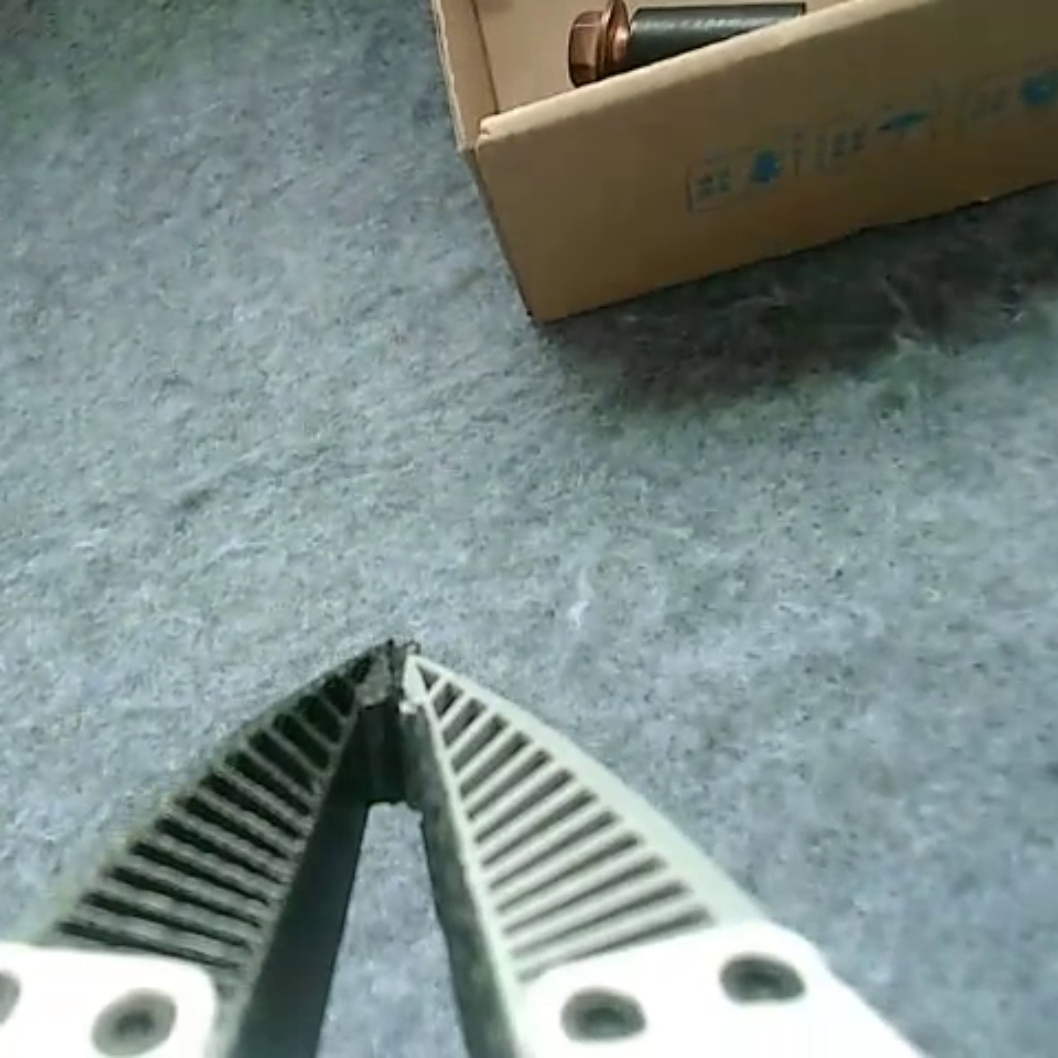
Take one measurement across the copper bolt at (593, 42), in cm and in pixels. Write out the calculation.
True span ~ 1.2 cm
Opposite edges: (569, 42), (627, 42)
Span in pixels = 627 - 569 = 58 px
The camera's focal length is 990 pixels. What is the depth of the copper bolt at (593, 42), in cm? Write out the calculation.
Depth = focal length * true span / span in pixels = 990 * 1.2 / 58 = 20.5 cm
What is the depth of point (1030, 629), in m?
0.156
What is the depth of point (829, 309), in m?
0.189
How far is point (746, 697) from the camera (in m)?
0.165
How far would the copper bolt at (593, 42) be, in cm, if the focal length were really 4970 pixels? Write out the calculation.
Depth = focal length * true span / span in pixels = 4970 * 1.2 / 58 = 102.8 cm
